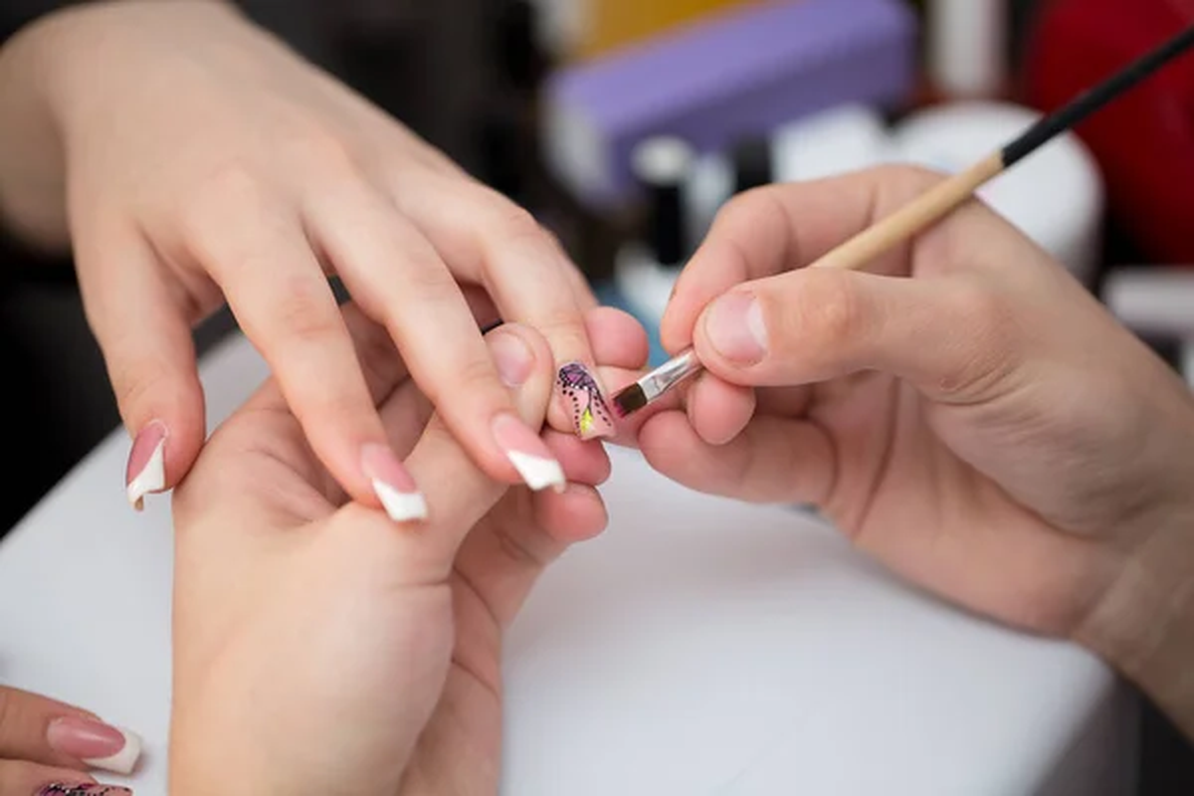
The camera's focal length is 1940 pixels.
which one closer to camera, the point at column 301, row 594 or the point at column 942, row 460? the point at column 301, row 594
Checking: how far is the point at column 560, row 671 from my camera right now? 36.2 cm
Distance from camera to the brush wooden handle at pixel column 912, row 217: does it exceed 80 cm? no
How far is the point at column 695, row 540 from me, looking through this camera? 39.0 cm
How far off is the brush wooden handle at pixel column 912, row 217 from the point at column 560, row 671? 10.8 cm
